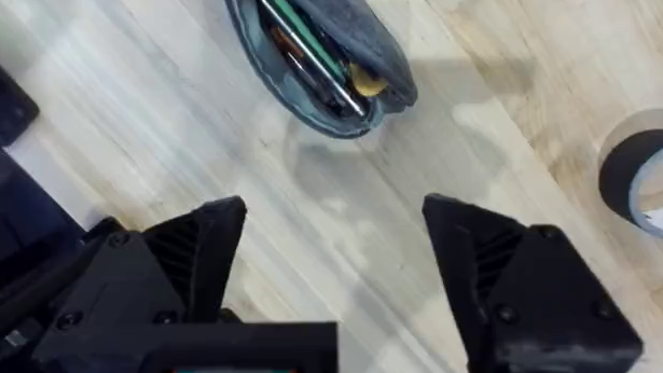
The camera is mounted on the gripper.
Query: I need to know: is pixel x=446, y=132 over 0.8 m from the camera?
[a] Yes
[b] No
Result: b
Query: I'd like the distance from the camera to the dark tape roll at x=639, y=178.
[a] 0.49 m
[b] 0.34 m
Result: b
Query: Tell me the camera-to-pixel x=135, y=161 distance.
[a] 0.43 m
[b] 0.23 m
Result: a
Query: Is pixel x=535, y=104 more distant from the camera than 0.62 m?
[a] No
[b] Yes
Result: a
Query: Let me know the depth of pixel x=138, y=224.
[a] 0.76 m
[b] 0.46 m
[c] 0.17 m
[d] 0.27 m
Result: b
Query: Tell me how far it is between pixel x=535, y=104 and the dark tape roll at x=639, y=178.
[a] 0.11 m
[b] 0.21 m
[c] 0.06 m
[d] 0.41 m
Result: a
